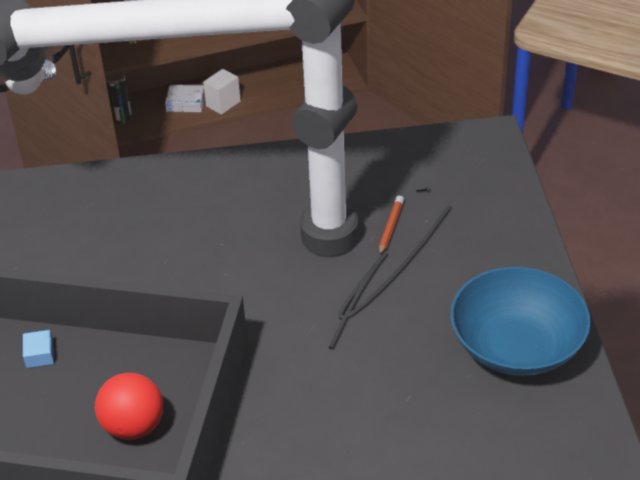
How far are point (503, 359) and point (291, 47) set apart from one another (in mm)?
2070

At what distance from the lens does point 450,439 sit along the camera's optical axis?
55.12 inches

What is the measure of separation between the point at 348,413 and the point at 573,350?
259 millimetres

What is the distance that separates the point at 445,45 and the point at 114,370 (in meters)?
1.72

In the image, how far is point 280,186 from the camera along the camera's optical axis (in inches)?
67.07

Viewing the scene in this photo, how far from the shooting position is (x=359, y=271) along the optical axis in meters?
1.59

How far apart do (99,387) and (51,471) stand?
17.6 cm

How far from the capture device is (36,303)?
151.6 cm

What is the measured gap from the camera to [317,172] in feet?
5.03

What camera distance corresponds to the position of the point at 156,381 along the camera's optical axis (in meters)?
1.47

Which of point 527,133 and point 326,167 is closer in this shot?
point 326,167

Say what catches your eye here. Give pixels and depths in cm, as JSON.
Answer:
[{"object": "pencil", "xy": [391, 224], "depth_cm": 163.0}, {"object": "block", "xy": [38, 348], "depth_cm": 148.1}]

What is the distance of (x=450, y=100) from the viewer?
3.10 meters

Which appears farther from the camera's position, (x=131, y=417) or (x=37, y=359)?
(x=37, y=359)

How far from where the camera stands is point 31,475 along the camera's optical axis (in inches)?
51.76

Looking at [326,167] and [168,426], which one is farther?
[326,167]

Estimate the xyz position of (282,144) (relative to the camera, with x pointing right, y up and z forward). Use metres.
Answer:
(-0.051, 0.129, 1.765)

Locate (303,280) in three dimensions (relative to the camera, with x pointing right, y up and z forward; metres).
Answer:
(-0.020, -0.049, 1.579)
